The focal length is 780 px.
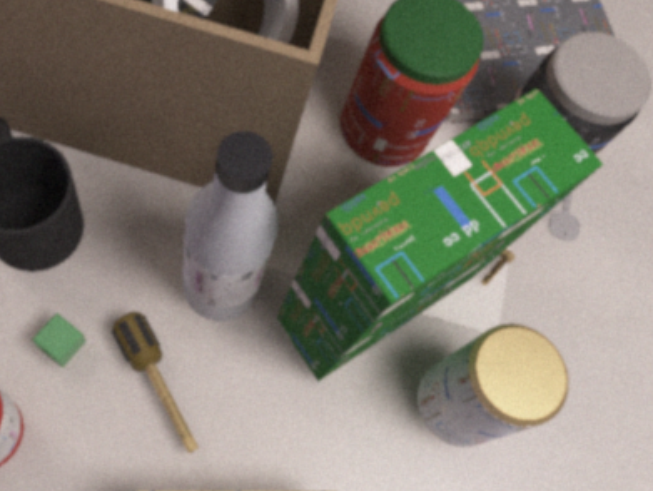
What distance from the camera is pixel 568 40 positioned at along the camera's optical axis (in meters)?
0.58

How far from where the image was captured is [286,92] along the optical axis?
0.49m

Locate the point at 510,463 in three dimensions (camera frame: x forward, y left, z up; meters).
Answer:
(0.619, -0.138, -0.165)

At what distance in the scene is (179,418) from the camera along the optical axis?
566mm

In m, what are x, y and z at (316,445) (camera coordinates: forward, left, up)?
(0.596, 0.008, -0.149)

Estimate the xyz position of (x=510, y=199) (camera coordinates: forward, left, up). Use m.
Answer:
(0.445, -0.102, 0.026)

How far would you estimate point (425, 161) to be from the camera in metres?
0.44

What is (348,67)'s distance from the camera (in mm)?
719

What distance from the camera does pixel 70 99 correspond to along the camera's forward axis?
1.841ft

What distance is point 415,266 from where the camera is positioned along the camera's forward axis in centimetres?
42.0

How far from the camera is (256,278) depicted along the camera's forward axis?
538mm

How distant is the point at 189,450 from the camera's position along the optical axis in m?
0.56
